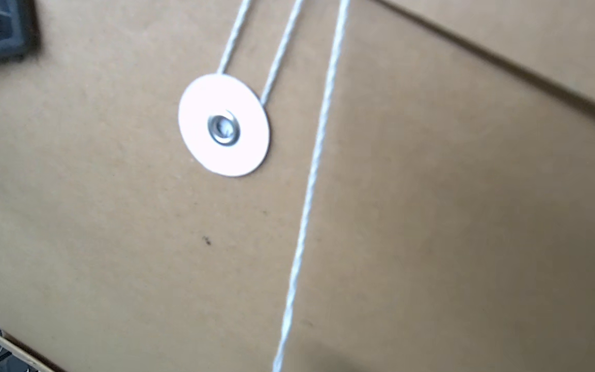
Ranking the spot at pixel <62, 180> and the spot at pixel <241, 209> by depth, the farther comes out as the spot at pixel <62, 180>.
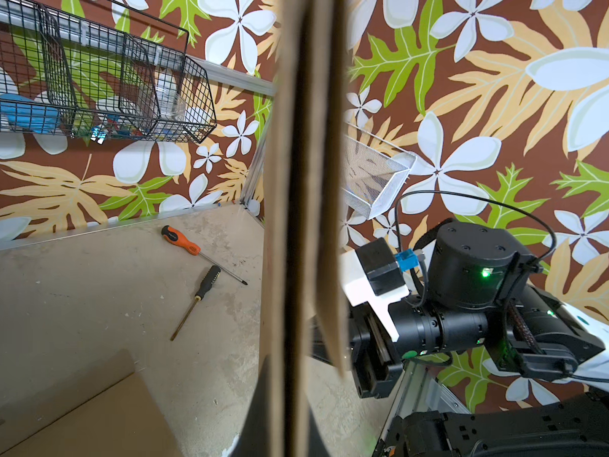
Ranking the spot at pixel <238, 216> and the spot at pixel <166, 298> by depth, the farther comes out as the spot at pixel <238, 216>.
